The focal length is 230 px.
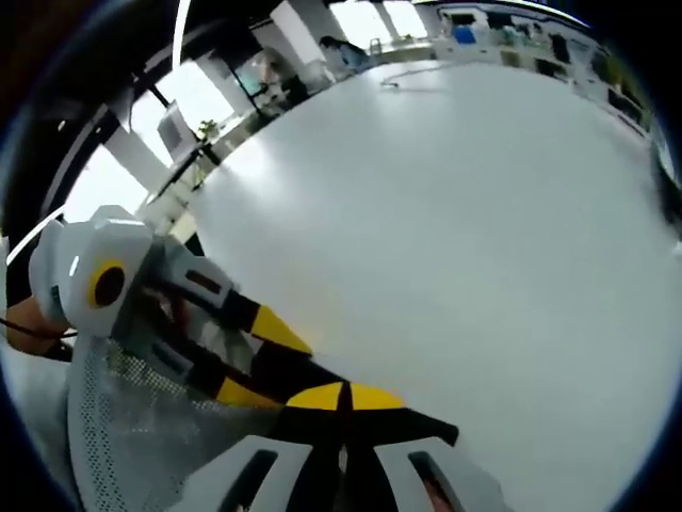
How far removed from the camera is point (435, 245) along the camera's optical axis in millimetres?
168

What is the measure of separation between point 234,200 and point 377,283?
0.363m

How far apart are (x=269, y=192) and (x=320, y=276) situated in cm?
21.9

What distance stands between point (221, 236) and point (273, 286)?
0.631 ft

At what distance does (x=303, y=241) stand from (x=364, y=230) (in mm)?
68

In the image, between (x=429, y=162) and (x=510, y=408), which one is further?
(x=429, y=162)

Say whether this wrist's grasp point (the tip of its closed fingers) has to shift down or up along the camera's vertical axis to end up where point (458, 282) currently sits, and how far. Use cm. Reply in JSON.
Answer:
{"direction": "up", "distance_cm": 5.1}

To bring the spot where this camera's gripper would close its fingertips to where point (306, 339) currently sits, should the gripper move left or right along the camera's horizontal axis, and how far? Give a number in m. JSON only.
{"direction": "left", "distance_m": 0.040}

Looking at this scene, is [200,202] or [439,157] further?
[200,202]

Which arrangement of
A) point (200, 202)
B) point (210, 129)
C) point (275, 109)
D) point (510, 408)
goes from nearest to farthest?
point (510, 408) < point (200, 202) < point (275, 109) < point (210, 129)

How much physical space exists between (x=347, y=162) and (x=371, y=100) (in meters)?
0.310

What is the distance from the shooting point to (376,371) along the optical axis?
13.8 centimetres

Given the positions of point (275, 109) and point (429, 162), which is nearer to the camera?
point (429, 162)

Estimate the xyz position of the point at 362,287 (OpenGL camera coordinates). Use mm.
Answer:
(15, -10, -176)

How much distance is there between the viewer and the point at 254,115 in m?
1.621

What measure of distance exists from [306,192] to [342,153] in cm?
9.4

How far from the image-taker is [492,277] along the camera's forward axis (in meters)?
0.135

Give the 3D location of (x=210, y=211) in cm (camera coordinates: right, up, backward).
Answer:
(-30.1, 14.4, -43.3)

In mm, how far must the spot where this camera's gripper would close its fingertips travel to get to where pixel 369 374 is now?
16

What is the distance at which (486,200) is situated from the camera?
16.8 cm

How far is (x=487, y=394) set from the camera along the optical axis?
101 mm

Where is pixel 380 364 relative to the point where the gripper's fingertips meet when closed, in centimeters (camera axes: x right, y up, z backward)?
(1.4, -0.3, -1.2)

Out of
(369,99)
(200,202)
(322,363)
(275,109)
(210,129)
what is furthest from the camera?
(210,129)

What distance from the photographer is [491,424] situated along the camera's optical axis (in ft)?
0.293

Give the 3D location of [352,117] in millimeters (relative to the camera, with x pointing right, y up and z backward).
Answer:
(19, 332, -392)

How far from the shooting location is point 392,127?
302 millimetres

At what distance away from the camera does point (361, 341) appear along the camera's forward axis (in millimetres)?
154
